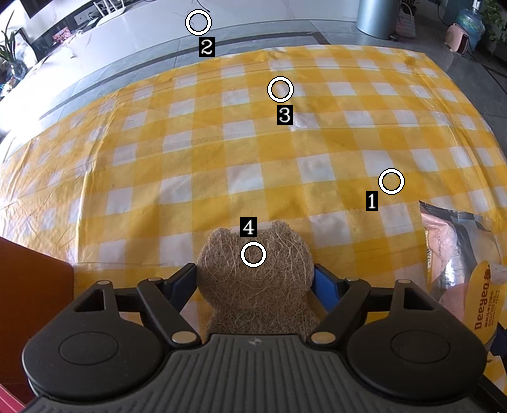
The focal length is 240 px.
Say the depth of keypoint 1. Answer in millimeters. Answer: 185
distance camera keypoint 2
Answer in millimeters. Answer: 1001
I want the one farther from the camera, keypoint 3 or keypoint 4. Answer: keypoint 3
